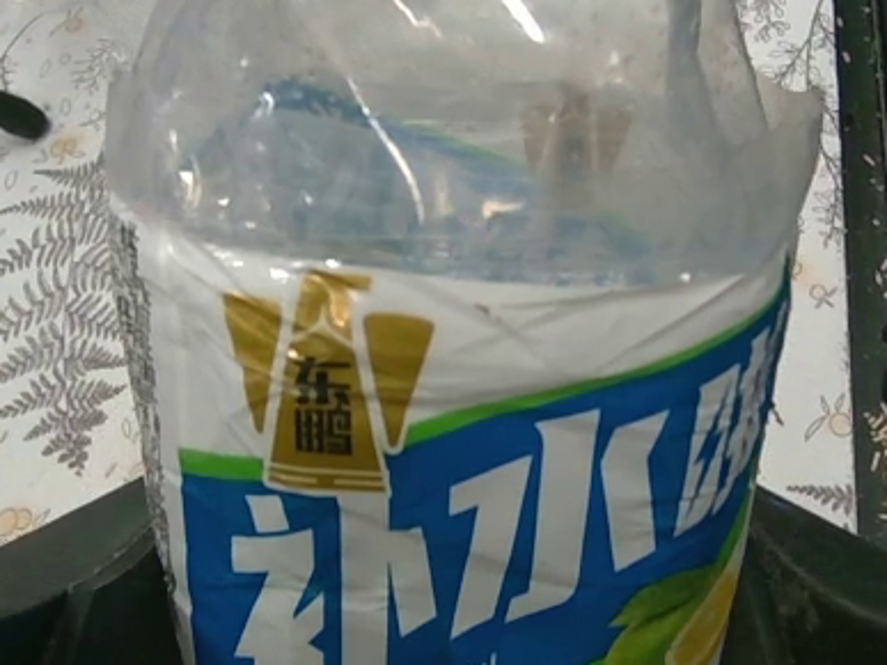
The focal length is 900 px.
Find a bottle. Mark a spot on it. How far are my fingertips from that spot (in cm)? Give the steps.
Where the fingertips would meet: at (455, 429), depth ≈ 14.9 cm
Bottle: at (482, 452), depth ≈ 6.7 cm
Ahead = object depth − fingertip depth = 6.7 − 14.9 = -8.2 cm
Right of the fingertips ≈ 0.3 cm
Down from the fingertips ≈ -0.8 cm
Straight-line distance = √(ahead² + right² + down²) = √((-8.2)² + 0.3² + (-0.8)²) = 8.2 cm
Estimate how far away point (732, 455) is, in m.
0.07
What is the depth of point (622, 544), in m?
0.07
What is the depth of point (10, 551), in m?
0.09
